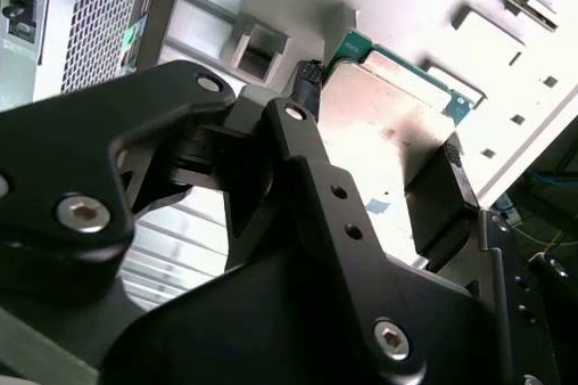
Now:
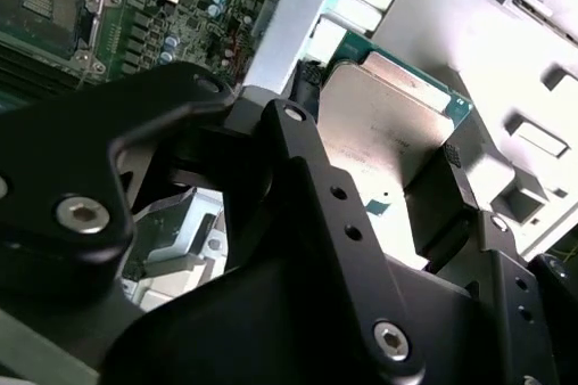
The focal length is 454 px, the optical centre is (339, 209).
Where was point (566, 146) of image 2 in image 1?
[482, 95]
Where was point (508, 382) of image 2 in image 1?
on the gripper
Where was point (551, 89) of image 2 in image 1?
[457, 27]
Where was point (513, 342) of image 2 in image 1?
on the gripper
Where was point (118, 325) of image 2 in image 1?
on the gripper
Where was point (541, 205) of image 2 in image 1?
hidden
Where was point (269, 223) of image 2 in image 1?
on the gripper
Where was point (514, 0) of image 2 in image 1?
out of view
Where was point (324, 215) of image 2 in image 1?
on the gripper
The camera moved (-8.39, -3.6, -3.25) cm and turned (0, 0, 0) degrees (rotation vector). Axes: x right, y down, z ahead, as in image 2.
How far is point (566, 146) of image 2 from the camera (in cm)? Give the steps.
Same point in image 1: (482, 95)
Lens distortion: small
Without the rotation = (482, 95) rotated by (0, 0, 0) degrees = (482, 95)
Shift in x = 482 - 566 = -84 px
Pixels from centre = 482 - 339 = 143 px
Depth = (focal length * move right - pixels from centre * move ahead) / shift = (454 * (-8.39) - 143 * (-3.25)) / (-84) = (-3809.06 - (-464.75)) / (-84) = -3344.31 / (-84) = 39.8 cm
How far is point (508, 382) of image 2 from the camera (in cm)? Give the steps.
Same point in image 1: it moves with the camera, so can't triangulate
Depth by eye ~ 7.5 cm
